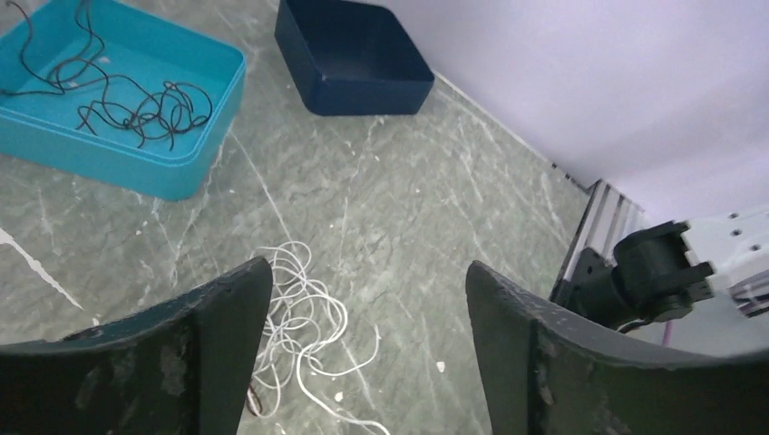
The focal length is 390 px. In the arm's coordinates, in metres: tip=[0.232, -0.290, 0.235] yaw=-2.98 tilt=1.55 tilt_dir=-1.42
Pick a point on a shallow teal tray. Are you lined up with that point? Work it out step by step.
Shallow teal tray: pixel (156, 52)
Spot straight below the gripper: (278, 399)
Error right in the image: about -0.205 m
Error up in the image: about 0.350 m
Image right, in the arm's axes = (cos(yaw), sin(yaw)) = (cos(-2.98), sin(-2.98)) = (-0.987, -0.161)
Image up, in the arm's axes = (-sin(yaw), cos(yaw)) = (0.161, -0.987)
Move = error right * image right + error up * image up = -0.205 * (-0.987, -0.161) + 0.350 * (0.161, -0.987) = (0.259, -0.312) m
Goal = tip + move = (0.232, -0.290) + (0.259, -0.312) = (0.491, -0.602) m
Length of the move = sqrt(0.259^2 + (-0.312)^2) = 0.405 m
Lined up (within 0.02 m)? 0.405 >= 0.02, so no
